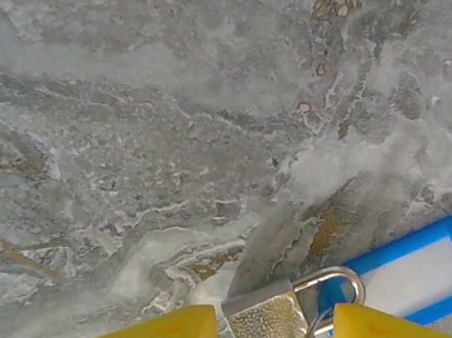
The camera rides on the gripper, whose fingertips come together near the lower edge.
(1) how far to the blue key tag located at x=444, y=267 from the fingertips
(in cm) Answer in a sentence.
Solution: The blue key tag located at x=444, y=267 sits 5.0cm from the gripper's fingertips.
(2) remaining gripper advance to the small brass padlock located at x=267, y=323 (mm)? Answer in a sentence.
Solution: The gripper's remaining advance to be level with the small brass padlock located at x=267, y=323 is 17mm.
